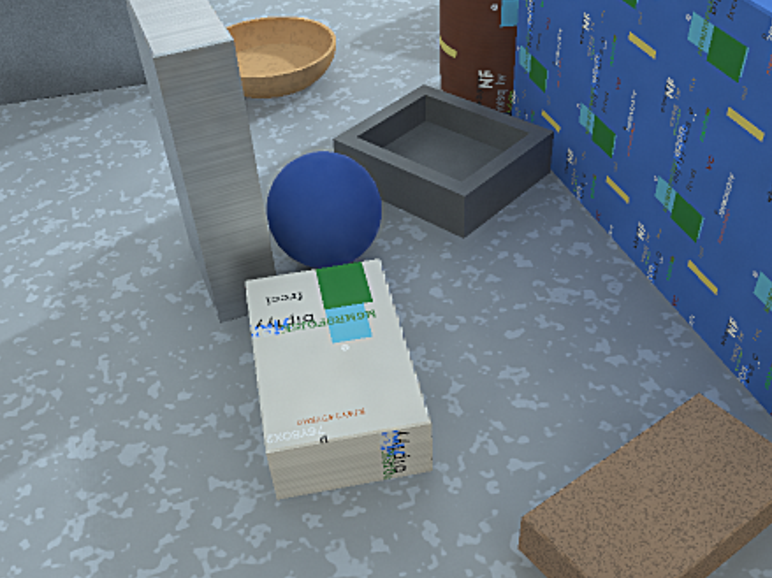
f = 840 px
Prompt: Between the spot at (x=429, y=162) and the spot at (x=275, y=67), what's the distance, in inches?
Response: 6.2

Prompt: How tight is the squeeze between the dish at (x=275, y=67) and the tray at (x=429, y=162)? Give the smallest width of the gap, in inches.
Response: 3.0

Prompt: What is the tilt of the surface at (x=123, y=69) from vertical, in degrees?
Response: 0

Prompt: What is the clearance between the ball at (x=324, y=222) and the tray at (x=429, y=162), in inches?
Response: 1.0

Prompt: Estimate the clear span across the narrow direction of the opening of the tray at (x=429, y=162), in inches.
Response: 2.2

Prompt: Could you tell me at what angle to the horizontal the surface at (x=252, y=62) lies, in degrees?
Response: 0

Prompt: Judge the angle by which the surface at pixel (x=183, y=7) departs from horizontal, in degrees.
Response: 0

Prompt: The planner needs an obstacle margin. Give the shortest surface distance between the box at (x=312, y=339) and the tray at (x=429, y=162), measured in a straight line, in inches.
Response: 2.4

